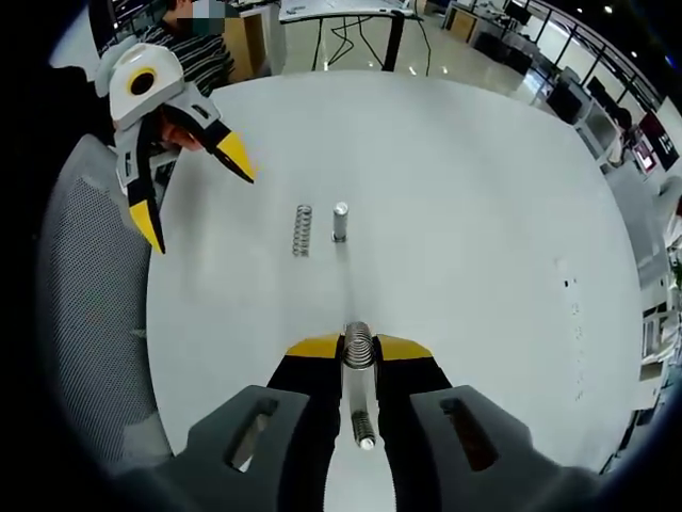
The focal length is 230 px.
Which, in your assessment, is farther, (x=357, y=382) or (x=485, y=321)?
(x=485, y=321)

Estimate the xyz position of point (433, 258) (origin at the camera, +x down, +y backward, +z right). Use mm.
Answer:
(13, -237, 93)

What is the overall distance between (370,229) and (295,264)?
3.45 inches

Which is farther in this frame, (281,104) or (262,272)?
(281,104)

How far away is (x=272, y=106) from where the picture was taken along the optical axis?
32.9 centimetres

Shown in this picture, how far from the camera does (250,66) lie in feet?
4.491

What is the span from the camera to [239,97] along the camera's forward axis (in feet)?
1.122

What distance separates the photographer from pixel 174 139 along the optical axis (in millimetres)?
169

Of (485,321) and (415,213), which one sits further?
(415,213)

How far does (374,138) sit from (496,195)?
207 millimetres

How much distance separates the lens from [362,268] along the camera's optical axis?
0.743ft

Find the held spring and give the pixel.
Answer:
(359, 345)

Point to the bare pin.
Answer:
[339,221]

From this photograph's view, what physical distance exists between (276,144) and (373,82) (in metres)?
0.257

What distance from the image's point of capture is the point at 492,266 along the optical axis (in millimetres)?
241

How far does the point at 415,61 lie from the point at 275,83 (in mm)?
2306

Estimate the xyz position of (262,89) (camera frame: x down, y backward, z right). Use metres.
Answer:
(-0.319, -0.352, -0.175)

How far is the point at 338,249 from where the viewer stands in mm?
233

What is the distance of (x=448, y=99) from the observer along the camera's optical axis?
370 mm
